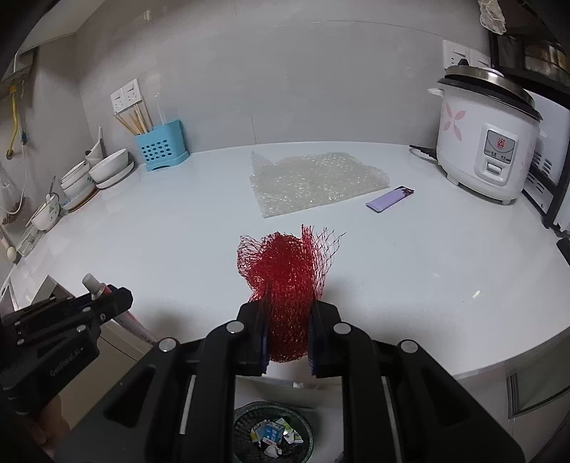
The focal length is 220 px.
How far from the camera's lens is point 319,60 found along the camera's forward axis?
40.1 centimetres

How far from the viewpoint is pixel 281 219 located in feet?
1.001

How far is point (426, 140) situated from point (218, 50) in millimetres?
602

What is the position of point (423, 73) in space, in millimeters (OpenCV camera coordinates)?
(327, -391, 357)

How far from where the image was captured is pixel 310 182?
36.2cm

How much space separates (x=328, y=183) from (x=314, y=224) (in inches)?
3.97

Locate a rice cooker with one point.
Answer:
[488, 139]

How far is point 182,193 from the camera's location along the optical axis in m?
0.415

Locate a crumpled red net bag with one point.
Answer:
[285, 271]

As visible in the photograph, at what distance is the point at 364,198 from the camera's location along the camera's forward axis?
1.069 feet

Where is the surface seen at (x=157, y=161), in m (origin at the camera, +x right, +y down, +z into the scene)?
(-0.417, -0.222, 0.569)

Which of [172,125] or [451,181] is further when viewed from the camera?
[172,125]

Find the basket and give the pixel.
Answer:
(273, 433)

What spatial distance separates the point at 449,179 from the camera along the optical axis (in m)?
0.351

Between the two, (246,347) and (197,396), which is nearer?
(197,396)

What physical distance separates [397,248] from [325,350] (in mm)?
205

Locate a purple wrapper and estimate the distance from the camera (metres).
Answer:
[390, 198], 0.312 metres

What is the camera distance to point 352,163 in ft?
1.303

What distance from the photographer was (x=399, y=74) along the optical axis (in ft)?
1.247

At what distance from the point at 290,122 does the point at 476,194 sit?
475 mm

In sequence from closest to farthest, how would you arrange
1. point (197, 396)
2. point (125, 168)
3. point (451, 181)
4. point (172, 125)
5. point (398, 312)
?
point (197, 396) < point (398, 312) < point (451, 181) < point (172, 125) < point (125, 168)
